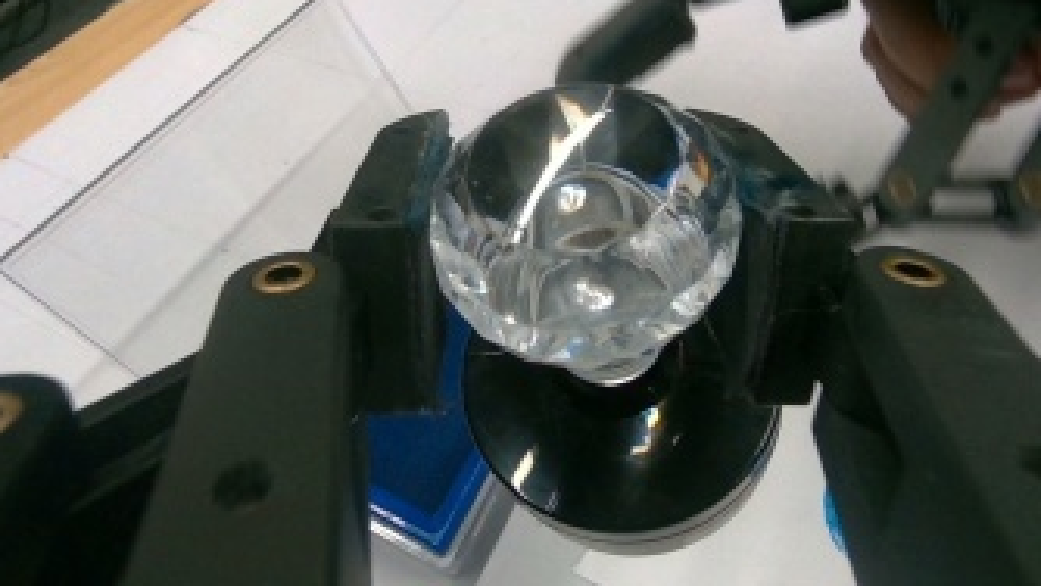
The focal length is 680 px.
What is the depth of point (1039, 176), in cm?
13.2
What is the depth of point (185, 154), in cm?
21.0
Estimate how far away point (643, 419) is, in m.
0.099
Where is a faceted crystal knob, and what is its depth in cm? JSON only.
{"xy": [587, 210], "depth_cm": 8.9}
